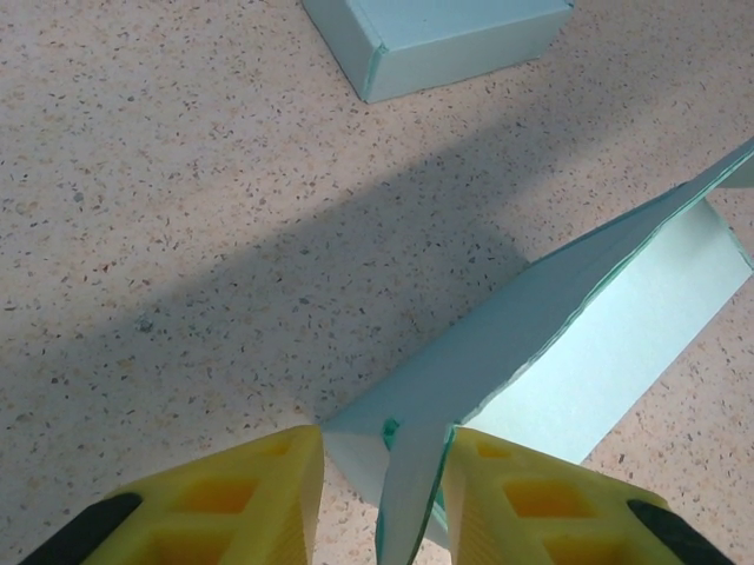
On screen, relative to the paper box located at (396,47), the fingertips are lower.
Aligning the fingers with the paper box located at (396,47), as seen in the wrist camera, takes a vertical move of 2.9 in up.
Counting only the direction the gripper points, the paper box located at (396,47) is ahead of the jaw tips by 8.2 in.
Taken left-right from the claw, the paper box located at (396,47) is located 0.2 in to the right.
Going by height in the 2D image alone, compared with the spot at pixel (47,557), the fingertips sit higher.
